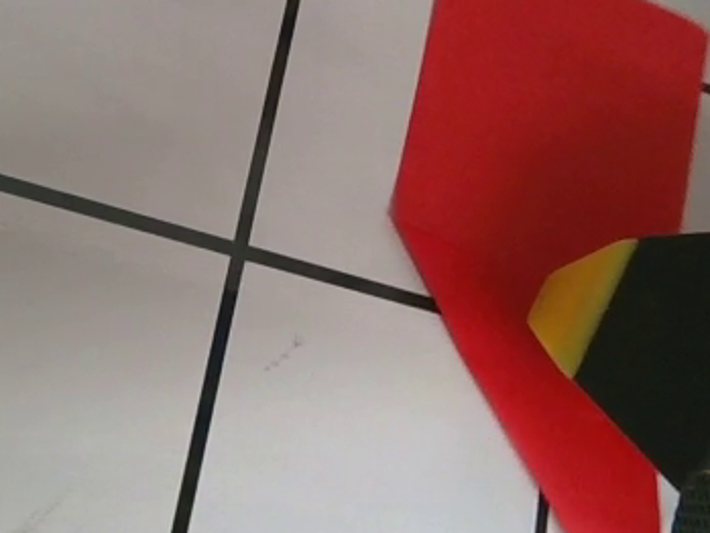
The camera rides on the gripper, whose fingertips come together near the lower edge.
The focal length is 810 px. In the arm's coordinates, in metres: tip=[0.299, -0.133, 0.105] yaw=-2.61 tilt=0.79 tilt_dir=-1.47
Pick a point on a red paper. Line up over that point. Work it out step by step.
Red paper: at (556, 102)
Going straight down, the gripper lands at: (115, 459)
Error right in the picture ≈ 0.131 m
Error up in the picture ≈ 0.104 m
Picture right, in the arm's axes = (cos(yaw), sin(yaw)) = (cos(-2.61), sin(-2.61)) = (-0.862, -0.507)
Picture up, in the arm's axes = (-sin(yaw), cos(yaw)) = (0.507, -0.862)
Move = error right × picture right + error up × picture up = 0.131 × (-0.862, -0.507) + 0.104 × (0.507, -0.862) = (-0.060, -0.156) m
Target = tip + move = (0.299, -0.133) + (-0.060, -0.156) = (0.239, -0.289) m
Length of the move = √((-0.060)² + (-0.156)²) = 0.167 m
Already lined up (within 0.02 m)? 0.167 ≥ 0.02, so no
